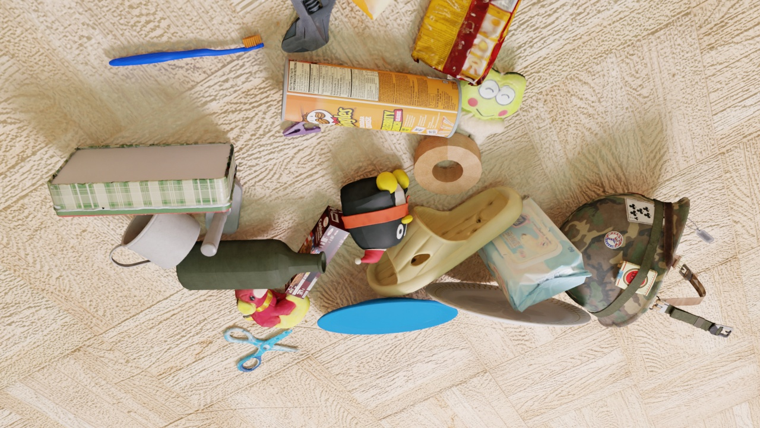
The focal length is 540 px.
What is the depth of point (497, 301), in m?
0.810
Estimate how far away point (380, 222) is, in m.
0.713
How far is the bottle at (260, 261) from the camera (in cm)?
77.8
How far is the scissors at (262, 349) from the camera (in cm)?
95.3
